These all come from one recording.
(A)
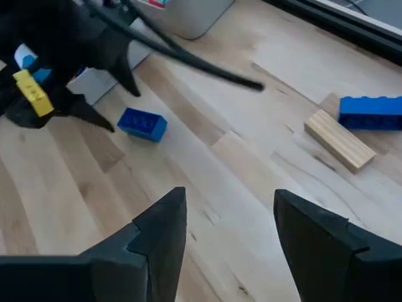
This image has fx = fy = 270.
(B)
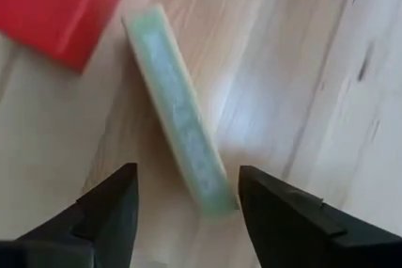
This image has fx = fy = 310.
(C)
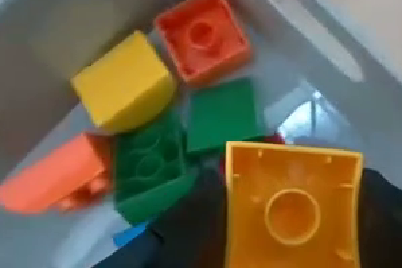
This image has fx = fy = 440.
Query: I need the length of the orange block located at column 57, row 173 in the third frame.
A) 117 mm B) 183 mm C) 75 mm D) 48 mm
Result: D)
